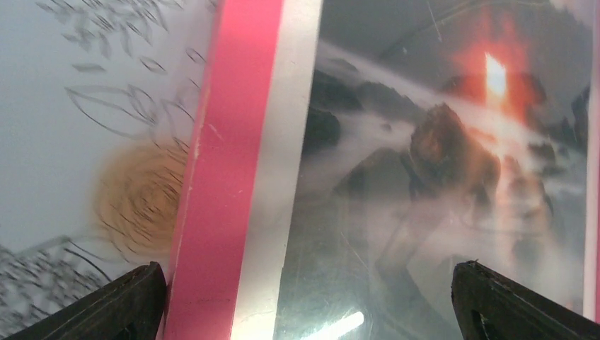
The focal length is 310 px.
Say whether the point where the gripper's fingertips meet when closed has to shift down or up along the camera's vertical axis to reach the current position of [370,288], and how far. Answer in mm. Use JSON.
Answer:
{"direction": "down", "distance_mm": 21}

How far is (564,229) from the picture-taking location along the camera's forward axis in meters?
0.234

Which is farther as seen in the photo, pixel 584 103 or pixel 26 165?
pixel 584 103

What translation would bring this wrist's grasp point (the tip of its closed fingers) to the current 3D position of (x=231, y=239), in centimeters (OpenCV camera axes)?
(-2.5, -1.1, 0.7)

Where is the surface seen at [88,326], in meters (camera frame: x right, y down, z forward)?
(-0.045, 0.033, 0.064)

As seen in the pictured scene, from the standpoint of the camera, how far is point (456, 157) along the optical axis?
0.577 ft

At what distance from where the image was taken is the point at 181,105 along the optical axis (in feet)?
0.364

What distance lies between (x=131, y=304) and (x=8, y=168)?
0.055 metres

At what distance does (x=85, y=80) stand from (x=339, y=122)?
0.096 meters

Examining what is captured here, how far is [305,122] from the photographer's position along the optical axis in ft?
0.426

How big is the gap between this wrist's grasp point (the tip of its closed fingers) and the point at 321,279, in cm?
3.7

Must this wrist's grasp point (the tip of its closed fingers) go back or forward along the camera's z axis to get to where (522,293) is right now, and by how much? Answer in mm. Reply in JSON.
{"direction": "back", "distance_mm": 27}

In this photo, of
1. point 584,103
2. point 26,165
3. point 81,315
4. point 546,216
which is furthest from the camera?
point 584,103

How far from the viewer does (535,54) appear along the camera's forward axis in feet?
0.729

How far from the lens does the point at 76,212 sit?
0.312 ft

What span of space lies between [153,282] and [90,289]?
2.5 cm

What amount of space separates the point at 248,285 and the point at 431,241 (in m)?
0.103

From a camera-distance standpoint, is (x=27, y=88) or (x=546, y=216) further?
(x=546, y=216)

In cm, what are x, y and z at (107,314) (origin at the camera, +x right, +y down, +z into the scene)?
(-4.4, 3.3, 7.0)

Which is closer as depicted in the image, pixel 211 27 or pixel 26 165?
pixel 26 165

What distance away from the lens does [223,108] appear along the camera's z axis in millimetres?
105

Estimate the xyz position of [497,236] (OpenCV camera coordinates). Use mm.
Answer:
(124, 42, 192)

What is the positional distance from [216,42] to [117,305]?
87 mm

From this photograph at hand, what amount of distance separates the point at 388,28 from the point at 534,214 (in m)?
0.168

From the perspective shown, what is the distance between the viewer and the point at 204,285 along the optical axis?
3.82 inches

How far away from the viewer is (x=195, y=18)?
0.374 ft

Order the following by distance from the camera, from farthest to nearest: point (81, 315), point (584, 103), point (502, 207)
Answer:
1. point (584, 103)
2. point (502, 207)
3. point (81, 315)
